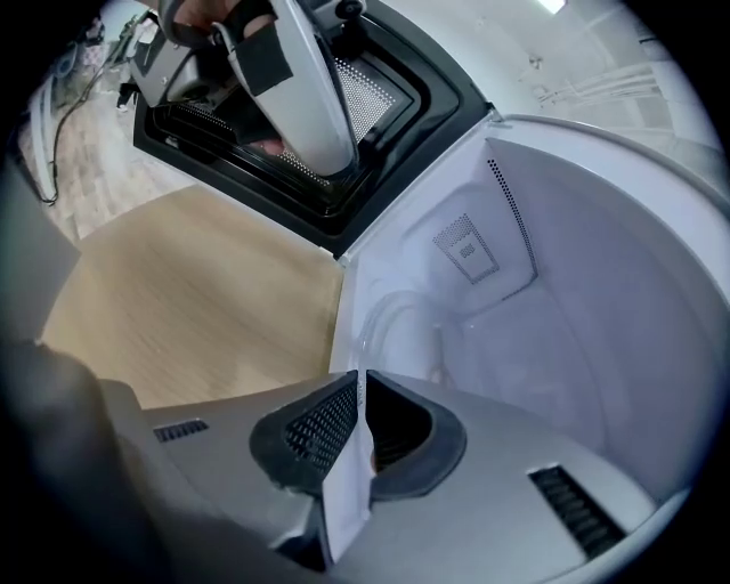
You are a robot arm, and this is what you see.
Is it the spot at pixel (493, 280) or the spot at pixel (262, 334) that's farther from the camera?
The spot at pixel (493, 280)
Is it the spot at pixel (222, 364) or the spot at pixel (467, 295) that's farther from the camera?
The spot at pixel (467, 295)
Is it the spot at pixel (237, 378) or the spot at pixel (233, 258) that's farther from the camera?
The spot at pixel (233, 258)
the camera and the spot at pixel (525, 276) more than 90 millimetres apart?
Yes
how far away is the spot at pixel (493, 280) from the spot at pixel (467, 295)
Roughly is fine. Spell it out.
Fifty-two millimetres
